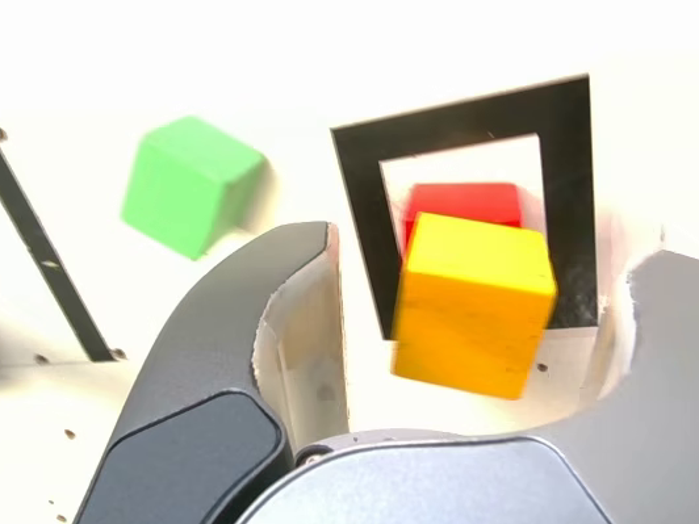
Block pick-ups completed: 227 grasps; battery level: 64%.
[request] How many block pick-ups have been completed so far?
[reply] 227 grasps have been completed so far.
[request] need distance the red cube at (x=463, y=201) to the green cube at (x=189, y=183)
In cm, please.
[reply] 10.3 centimetres
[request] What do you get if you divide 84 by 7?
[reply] Dividing 84 by 7 gives 12.
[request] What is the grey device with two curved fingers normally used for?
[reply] Gripping and picking up objects
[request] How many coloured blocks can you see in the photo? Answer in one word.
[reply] Three
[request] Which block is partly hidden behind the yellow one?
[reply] The red block is partly hidden behind the yellow one.
